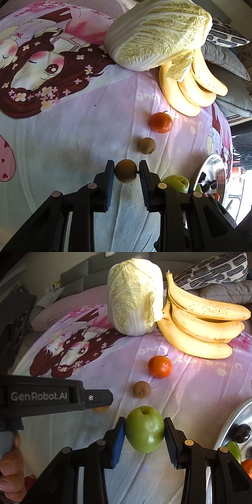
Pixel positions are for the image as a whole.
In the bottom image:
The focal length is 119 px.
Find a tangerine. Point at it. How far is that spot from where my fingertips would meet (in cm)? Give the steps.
Where the fingertips would meet: at (144, 421), depth ≈ 12.9 cm
Tangerine: at (160, 366), depth ≈ 17.0 cm
Ahead = object depth − fingertip depth = 17.0 − 12.9 = 4.1 cm
Right of the fingertips ≈ 2.3 cm
Down from the fingertips ≈ -6.9 cm
Total distance = √(ahead² + right² + down²) = √(4.1² + 2.3² + (-6.9)²) = 8.3 cm
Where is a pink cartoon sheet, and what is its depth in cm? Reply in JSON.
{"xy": [199, 387], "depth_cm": 17.2}
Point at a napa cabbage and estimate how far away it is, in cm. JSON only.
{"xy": [134, 300], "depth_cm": 15.0}
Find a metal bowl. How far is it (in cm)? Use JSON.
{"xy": [238, 417], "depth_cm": 11.7}
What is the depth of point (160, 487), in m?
0.11
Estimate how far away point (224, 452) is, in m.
0.06
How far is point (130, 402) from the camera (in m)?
0.17
